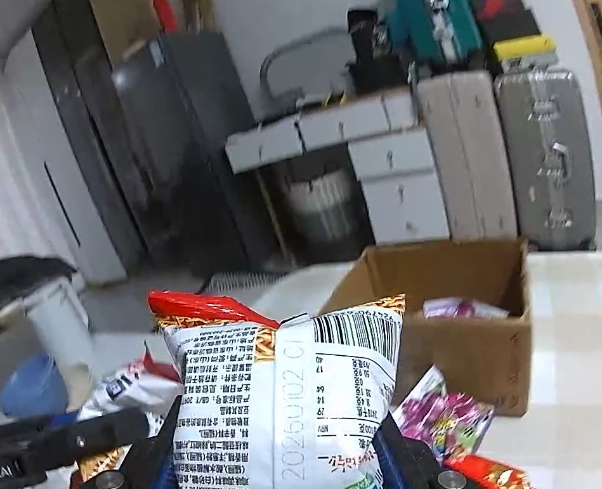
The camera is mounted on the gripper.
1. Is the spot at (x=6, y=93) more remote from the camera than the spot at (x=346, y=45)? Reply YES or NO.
YES
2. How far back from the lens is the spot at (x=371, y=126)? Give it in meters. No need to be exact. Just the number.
1.7
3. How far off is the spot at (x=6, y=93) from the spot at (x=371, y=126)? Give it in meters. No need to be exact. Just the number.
3.6
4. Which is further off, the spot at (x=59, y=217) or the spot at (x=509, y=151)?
spot at (x=59, y=217)
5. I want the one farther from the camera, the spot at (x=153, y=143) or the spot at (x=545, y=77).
spot at (x=153, y=143)
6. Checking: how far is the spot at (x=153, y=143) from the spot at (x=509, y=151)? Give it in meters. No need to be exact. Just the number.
2.1
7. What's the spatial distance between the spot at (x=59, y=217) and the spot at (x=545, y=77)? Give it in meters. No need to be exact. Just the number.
3.9
